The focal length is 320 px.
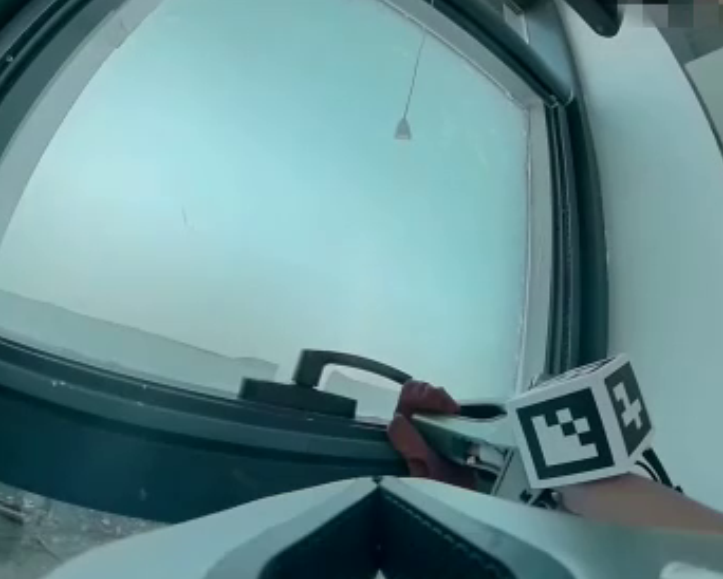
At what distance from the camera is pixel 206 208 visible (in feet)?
1.041

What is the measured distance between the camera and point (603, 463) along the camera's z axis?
0.478 ft

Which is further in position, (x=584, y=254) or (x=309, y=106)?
(x=584, y=254)

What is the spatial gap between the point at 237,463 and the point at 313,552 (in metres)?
0.194

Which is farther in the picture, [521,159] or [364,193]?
[521,159]

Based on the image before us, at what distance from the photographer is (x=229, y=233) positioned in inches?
12.75

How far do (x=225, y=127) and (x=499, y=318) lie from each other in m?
0.481

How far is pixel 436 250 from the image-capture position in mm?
457

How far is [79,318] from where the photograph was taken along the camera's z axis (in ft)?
0.789

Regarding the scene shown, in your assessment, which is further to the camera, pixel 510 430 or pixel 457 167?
pixel 457 167

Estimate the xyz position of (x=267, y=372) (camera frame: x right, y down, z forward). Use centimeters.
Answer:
(-9.6, 8.4, 31.0)

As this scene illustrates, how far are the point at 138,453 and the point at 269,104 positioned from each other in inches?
15.83

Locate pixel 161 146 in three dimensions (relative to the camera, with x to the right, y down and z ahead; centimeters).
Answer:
(-21.5, -15.9, 30.5)

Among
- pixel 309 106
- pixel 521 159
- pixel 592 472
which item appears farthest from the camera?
pixel 521 159

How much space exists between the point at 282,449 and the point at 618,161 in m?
0.787

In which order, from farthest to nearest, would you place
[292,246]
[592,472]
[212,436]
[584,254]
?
[584,254] → [292,246] → [212,436] → [592,472]

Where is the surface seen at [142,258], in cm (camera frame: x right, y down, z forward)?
(-21.3, -3.4, 27.9)

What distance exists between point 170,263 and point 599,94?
942 mm

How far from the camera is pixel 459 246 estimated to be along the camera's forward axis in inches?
18.97

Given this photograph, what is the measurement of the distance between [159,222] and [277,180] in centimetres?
13.8

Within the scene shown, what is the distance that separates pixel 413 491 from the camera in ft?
0.291

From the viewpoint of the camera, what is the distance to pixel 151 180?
0.295 metres

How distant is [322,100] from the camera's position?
41.2 cm
